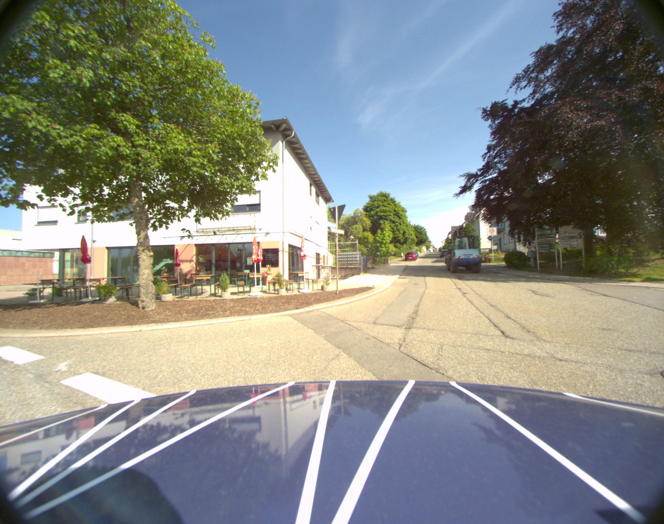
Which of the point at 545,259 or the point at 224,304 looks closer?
the point at 224,304

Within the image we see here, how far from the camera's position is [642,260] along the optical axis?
12.5m

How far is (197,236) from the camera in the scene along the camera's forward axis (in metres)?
13.6

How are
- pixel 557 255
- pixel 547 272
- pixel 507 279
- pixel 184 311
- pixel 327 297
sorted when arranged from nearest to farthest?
1. pixel 184 311
2. pixel 327 297
3. pixel 507 279
4. pixel 547 272
5. pixel 557 255

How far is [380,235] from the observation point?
94.3 ft

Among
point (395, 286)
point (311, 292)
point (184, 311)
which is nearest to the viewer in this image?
point (184, 311)

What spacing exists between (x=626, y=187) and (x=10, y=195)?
70.8 feet

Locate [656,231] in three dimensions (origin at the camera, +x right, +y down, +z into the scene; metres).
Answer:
(15.17, -1.53, 10.93)

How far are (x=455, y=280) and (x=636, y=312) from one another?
21.9 feet

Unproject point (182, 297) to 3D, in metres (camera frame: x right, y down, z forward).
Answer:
(-6.14, 1.35, 9.50)

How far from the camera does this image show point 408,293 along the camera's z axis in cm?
921

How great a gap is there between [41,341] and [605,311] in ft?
43.8

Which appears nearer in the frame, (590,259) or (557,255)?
(590,259)

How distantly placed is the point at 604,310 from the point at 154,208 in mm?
14354

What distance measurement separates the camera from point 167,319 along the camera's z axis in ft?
20.5

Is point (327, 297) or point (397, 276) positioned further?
point (397, 276)

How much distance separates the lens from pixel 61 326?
5885 millimetres

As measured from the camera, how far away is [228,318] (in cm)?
651

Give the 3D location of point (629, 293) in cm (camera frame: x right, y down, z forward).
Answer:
(1013, 99, 798)

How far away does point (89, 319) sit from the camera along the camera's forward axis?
618 cm

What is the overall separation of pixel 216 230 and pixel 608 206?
74.6 ft

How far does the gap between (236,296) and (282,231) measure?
5.39m

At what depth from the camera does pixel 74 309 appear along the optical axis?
7.53m
